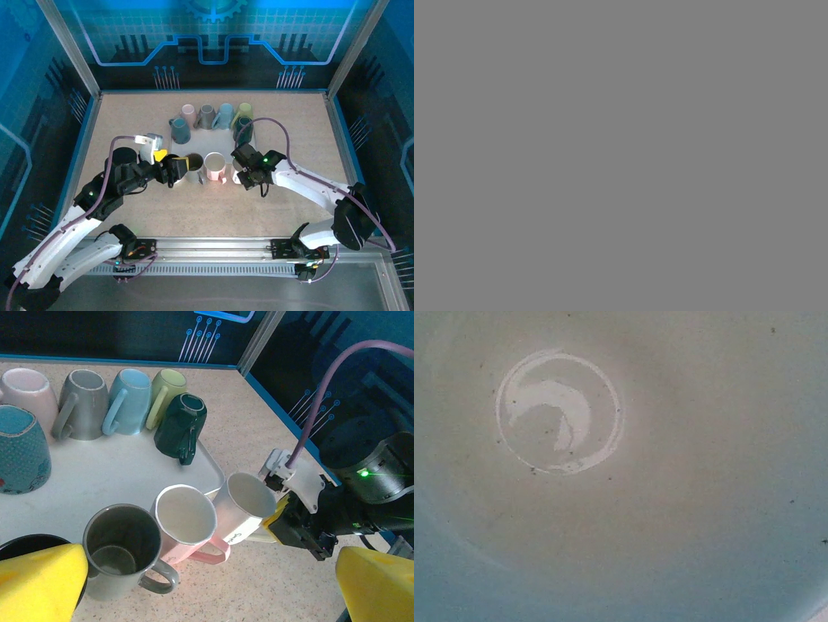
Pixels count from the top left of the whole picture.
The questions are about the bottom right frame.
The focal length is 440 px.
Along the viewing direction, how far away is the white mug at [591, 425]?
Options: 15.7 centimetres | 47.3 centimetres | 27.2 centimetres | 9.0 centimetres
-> 15.7 centimetres
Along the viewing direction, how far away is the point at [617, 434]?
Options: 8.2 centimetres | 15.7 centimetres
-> 15.7 centimetres
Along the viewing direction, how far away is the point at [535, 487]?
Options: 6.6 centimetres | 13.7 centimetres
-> 13.7 centimetres
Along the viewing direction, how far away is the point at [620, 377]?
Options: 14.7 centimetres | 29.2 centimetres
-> 14.7 centimetres
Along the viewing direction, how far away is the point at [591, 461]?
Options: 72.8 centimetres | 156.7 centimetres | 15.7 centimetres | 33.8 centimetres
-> 15.7 centimetres
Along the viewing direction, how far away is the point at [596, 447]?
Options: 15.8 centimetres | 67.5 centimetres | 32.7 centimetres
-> 15.8 centimetres
